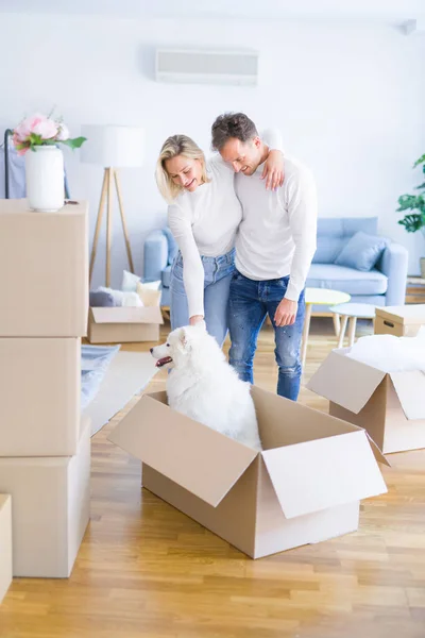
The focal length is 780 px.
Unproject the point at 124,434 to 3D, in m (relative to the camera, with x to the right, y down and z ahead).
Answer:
(-0.30, 0.39, 2.65)

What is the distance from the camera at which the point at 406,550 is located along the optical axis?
8.02 ft

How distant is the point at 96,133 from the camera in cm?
560

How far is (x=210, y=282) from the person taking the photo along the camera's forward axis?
9.66ft

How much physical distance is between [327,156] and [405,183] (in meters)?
0.68

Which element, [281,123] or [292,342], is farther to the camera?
[281,123]

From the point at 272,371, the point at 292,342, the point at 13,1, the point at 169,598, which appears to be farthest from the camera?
the point at 13,1

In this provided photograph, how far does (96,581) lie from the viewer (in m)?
2.20

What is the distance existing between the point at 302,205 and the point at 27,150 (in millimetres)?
1028

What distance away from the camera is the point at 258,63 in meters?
6.10

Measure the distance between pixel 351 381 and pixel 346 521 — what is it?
2.57 ft

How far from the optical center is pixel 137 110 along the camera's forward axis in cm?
619

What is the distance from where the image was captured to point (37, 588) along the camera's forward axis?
216 centimetres

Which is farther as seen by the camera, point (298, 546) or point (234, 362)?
point (234, 362)

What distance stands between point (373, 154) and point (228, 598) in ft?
15.9

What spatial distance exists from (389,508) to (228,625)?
0.95 m

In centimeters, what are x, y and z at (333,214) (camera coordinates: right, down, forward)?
(100, -86, 641)

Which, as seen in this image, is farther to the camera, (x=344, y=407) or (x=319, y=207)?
(x=319, y=207)

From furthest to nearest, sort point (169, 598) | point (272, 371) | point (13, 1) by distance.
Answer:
point (13, 1) > point (272, 371) > point (169, 598)

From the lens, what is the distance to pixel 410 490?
2.91 m

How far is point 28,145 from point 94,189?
425 cm

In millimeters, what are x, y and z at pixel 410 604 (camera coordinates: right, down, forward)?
(543, 782, 2129)

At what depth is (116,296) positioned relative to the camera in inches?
206
